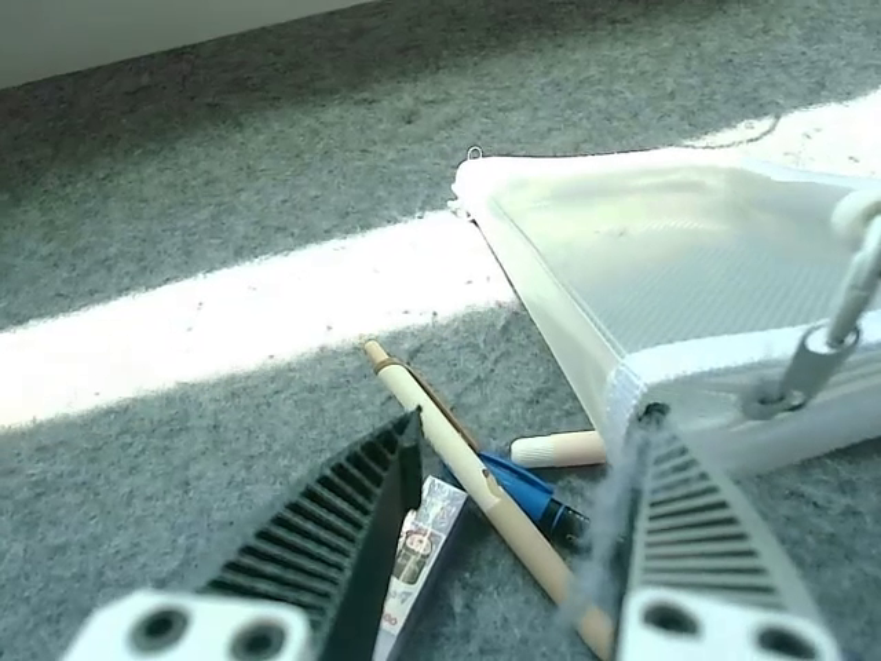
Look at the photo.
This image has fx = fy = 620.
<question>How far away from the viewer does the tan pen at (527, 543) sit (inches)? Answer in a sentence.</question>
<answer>The distance from the camera to the tan pen at (527, 543) is 8.1 in.</answer>
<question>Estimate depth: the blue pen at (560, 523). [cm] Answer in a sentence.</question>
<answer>The depth of the blue pen at (560, 523) is 21.6 cm.</answer>
